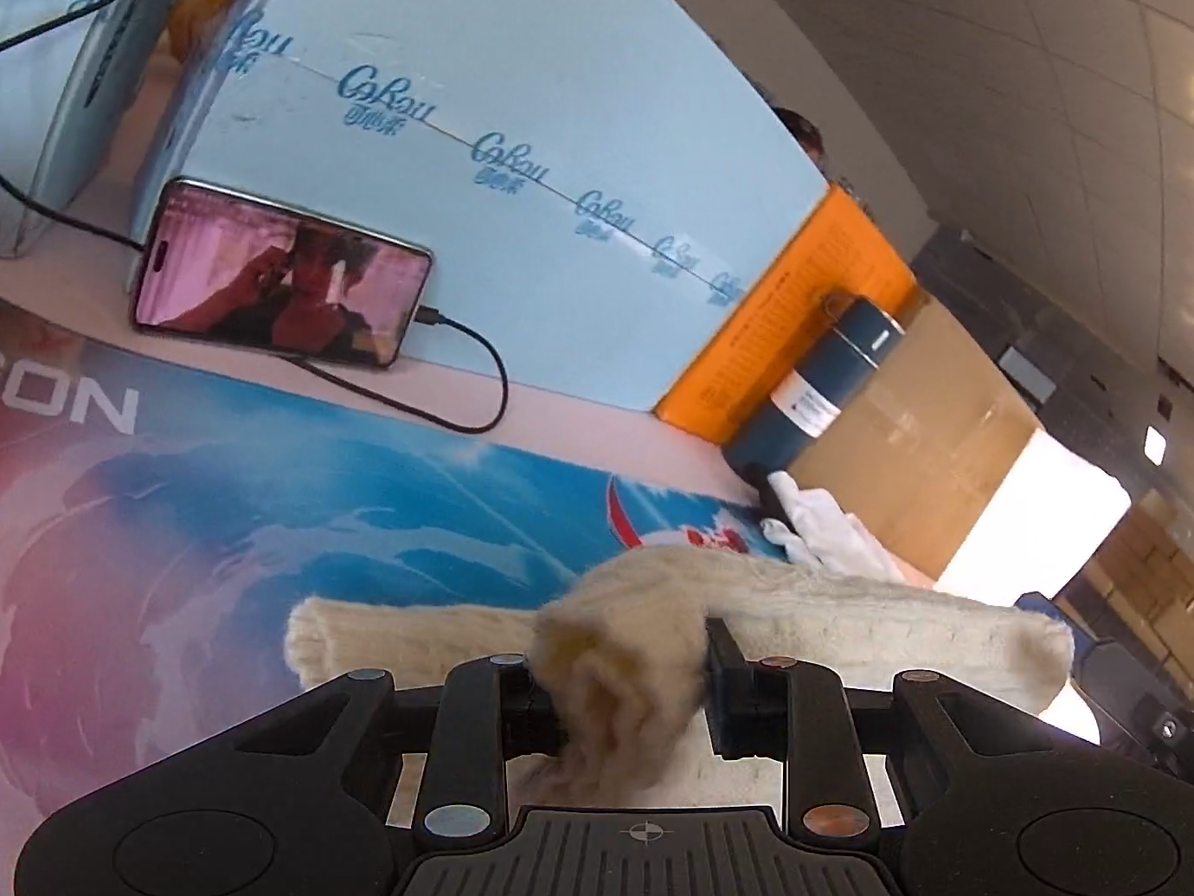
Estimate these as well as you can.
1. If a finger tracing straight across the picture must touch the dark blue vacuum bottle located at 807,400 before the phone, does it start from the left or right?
Right.
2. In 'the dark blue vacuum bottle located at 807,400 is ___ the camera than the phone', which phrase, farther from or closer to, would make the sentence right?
Farther from.
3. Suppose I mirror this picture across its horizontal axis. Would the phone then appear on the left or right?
Left.
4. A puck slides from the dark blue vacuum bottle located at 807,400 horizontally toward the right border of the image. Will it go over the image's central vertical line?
No.
